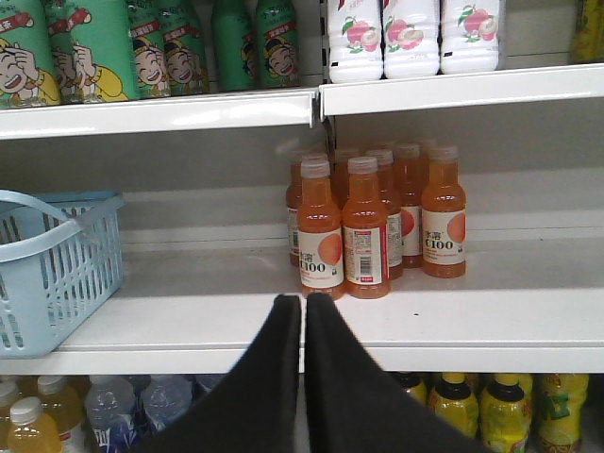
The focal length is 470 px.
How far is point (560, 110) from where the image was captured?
0.771 m

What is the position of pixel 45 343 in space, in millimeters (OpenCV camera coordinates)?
(-303, 155, 563)

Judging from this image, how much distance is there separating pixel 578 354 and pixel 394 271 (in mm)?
255

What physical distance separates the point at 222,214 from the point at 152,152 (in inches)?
6.76

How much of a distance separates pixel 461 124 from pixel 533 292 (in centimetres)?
30.7

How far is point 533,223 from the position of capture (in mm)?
822

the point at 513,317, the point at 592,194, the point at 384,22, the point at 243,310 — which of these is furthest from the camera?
the point at 592,194

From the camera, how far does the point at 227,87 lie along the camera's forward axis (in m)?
0.758

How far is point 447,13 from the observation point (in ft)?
1.705

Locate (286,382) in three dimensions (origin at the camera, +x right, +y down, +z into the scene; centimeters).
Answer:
(-0.2, 2.8, 7.7)

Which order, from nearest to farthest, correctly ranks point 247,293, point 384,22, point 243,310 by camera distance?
1. point 384,22
2. point 243,310
3. point 247,293

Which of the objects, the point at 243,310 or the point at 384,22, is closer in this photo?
the point at 384,22

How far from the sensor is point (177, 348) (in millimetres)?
574

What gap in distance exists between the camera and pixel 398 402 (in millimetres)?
71

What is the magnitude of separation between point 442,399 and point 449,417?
2.5 centimetres

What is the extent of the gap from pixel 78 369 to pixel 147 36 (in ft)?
1.399

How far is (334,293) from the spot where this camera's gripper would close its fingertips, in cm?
54.2

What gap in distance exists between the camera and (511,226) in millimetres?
828

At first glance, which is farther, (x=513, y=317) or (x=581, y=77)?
(x=513, y=317)

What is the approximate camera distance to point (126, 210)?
2.967 feet

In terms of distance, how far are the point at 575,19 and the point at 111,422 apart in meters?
0.928

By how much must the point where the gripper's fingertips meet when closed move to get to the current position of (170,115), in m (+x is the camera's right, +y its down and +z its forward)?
(-0.133, -0.131, 0.362)

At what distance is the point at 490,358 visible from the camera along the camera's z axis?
527 mm

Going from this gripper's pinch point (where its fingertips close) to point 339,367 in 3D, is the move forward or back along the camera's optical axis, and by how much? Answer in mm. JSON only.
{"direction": "back", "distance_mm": 39}

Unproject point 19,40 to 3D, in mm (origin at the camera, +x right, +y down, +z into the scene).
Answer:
(-300, -187, 503)

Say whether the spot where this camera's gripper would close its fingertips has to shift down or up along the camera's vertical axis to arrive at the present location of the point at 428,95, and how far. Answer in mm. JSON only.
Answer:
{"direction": "up", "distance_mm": 143}

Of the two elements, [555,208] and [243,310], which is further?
[555,208]
